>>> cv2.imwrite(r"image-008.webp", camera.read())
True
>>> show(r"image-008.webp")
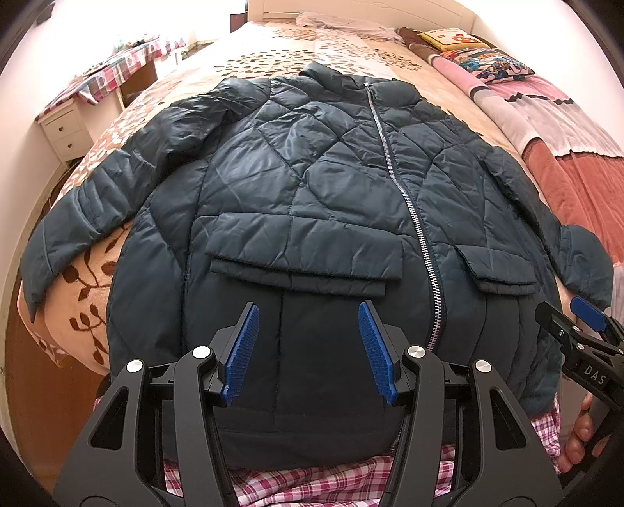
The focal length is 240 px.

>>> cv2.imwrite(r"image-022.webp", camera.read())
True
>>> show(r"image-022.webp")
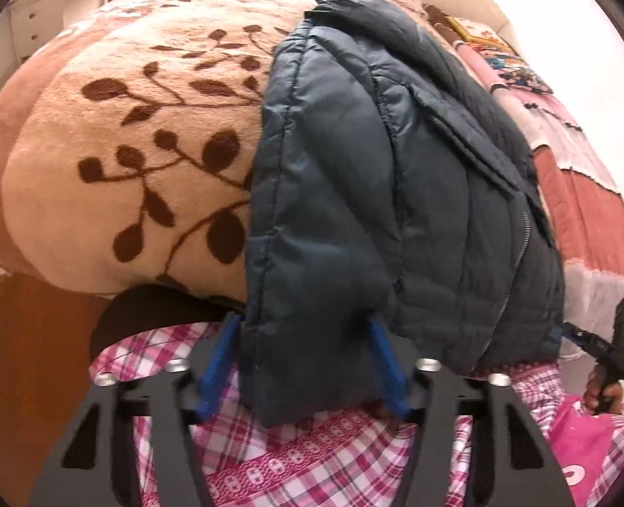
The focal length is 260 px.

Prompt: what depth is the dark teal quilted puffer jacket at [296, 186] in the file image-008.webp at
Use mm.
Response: ~209 millimeters

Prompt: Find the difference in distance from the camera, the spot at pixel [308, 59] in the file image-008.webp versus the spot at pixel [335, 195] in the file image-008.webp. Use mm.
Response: ~328 millimeters

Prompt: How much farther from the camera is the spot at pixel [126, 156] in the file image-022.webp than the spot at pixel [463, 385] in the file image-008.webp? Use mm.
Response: 44 millimeters

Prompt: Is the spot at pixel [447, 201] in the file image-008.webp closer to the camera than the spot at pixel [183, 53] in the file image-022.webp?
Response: no

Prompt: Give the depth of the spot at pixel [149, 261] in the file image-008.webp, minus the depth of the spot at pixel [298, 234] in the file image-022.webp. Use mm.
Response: 61 millimeters

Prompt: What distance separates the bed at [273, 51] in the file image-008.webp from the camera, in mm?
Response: ~575 millimeters

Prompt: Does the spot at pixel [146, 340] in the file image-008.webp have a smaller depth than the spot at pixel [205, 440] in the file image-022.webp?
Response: no

